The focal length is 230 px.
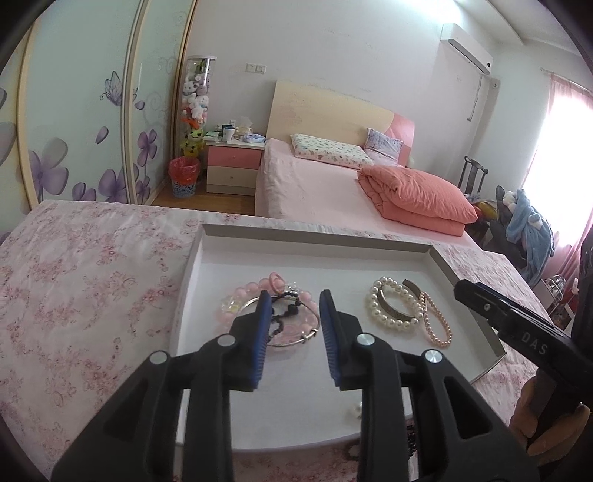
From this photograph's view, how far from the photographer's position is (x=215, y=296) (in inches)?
7.83

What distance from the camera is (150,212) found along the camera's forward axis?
0.919ft

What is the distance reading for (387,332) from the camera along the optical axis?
0.672 feet

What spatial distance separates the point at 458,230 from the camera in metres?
1.181

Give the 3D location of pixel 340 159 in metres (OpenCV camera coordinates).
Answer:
(0.343, -0.633, 1.644)

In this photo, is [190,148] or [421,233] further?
[190,148]

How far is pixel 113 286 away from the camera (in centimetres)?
17.2

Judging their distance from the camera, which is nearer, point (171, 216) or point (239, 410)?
point (239, 410)

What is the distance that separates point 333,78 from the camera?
1.678m

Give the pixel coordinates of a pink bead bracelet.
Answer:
[252,291]

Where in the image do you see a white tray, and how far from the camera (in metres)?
[370,243], 0.285 metres

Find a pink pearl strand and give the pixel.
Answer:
[437,326]

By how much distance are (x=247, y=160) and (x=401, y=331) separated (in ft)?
5.749

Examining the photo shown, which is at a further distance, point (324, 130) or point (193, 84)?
point (324, 130)

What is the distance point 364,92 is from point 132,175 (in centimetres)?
208.2

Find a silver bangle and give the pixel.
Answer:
[297,339]

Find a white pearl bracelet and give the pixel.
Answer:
[389, 319]

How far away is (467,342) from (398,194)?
956mm

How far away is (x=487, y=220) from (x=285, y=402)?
2.437m

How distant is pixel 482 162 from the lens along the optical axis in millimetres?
2059

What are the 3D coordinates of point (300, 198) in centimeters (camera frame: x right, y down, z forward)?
(2.2, -21.0, 110.2)

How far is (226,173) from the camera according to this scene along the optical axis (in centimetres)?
175.3
